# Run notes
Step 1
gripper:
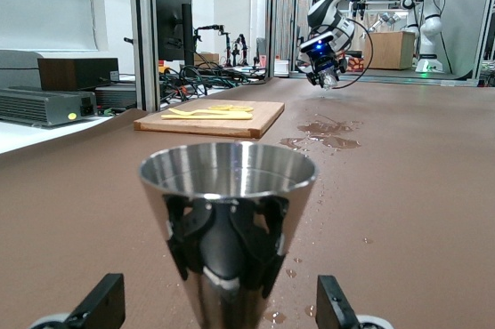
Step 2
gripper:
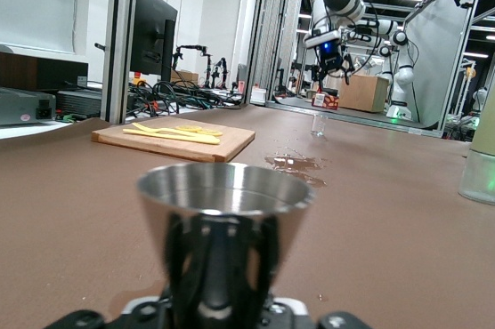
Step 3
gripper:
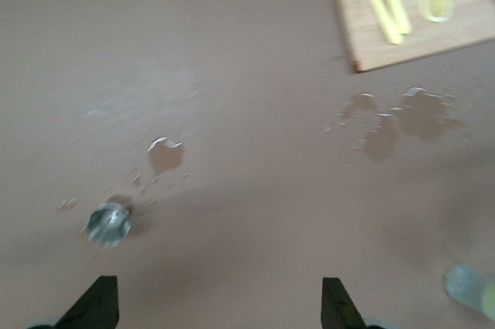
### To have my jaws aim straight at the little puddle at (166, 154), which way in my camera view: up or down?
Up, in its own frame.

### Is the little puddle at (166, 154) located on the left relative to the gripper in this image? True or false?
true

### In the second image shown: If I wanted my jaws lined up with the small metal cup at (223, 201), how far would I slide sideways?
Just about 0.2 centimetres right.

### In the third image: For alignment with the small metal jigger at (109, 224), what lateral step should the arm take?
Should be 18.8 centimetres left.

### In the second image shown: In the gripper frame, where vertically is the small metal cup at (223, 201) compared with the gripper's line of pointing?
I'd say 4.4 centimetres up.

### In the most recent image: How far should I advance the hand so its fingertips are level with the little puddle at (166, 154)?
37.0 centimetres from the fingertips.

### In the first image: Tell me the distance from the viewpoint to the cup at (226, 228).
The depth is 8.2 centimetres.

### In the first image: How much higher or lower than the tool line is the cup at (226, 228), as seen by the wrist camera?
A correction of 5.1 centimetres up.

